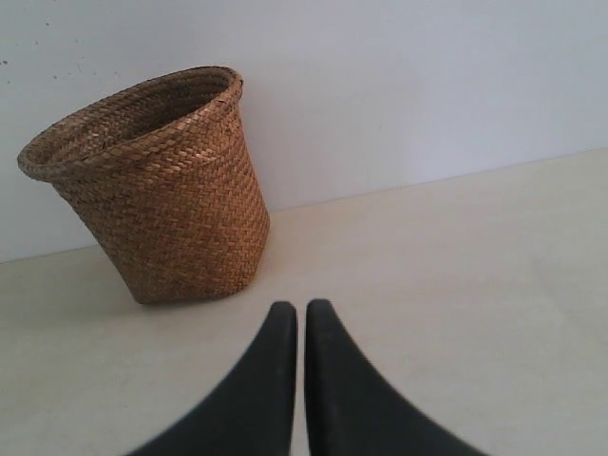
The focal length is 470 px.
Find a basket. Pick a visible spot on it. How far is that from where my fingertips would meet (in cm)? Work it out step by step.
Where the fingertips would meet: at (300, 334), depth ≈ 12.0 cm
Basket: at (150, 163), depth ≈ 47.1 cm
Forward = object depth - fingertip depth = 47.1 - 12.0 = 35.1 cm
Right of the fingertips ≈ -15.2 cm
Down from the fingertips ≈ -7.8 cm
Total distance = sqrt(forward^2 + right^2 + down^2) = sqrt(35.1^2 + (-15.2)^2 + (-7.8)^2) = 39.0 cm
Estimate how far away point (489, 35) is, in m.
0.602
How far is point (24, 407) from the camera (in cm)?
53.3
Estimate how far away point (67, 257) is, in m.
0.851
